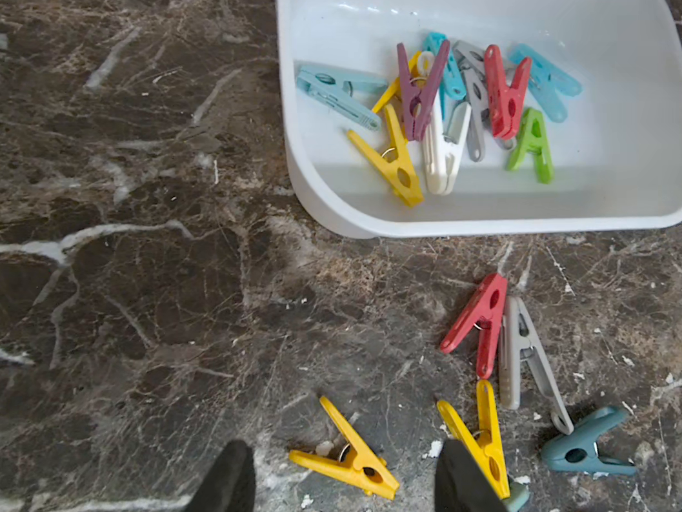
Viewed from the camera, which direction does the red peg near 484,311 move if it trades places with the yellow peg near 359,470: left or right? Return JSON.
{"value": "left"}
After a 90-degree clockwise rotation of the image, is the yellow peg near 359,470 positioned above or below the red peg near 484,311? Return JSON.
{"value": "above"}
